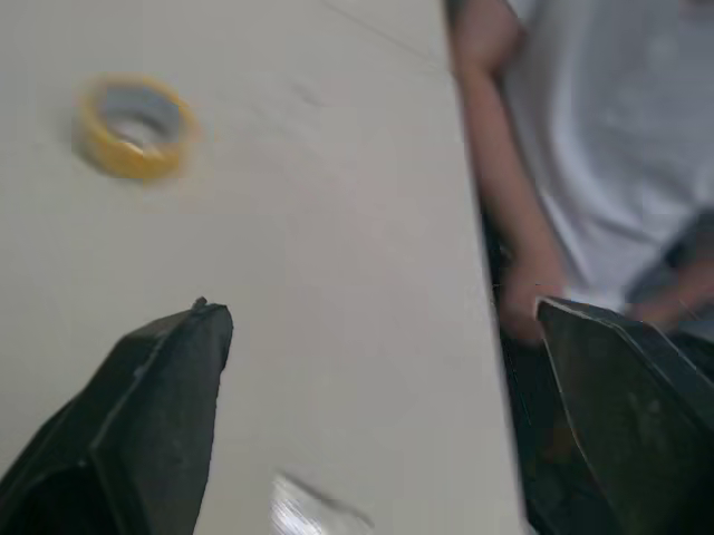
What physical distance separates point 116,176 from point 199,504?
156 mm

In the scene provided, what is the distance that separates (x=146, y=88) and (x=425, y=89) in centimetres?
22.5

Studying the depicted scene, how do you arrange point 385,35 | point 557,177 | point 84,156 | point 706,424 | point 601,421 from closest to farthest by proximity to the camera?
point 706,424
point 601,421
point 84,156
point 385,35
point 557,177

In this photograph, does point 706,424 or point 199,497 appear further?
point 199,497

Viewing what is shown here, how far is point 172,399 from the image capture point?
0.07 meters

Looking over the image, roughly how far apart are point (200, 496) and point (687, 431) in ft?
0.25

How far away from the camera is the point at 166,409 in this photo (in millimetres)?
66

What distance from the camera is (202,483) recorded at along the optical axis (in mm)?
78

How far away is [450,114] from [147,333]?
0.33m

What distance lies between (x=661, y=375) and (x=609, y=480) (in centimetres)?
2.4

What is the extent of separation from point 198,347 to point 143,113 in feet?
0.54

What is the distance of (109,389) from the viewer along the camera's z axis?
6.1cm

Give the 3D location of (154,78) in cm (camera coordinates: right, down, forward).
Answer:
(-10.2, -9.5, 22.0)

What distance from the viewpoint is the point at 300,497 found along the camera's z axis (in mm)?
156

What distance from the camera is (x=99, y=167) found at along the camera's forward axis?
0.607 feet

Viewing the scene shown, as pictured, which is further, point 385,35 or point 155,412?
point 385,35

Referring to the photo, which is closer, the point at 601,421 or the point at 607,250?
the point at 601,421

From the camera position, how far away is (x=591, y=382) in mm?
79

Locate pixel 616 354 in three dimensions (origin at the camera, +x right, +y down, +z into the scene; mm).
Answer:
(43, 15, 72)

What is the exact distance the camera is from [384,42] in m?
0.36

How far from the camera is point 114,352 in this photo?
68 mm

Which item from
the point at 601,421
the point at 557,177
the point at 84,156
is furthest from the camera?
the point at 557,177

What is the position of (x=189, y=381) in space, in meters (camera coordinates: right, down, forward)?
(-0.029, 0.020, 0.076)
